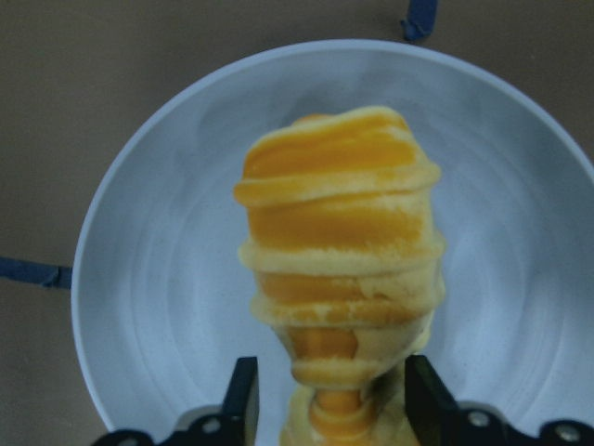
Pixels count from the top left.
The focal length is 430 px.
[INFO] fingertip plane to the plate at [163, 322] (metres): 0.021
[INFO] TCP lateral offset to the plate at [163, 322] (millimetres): 68 to the left
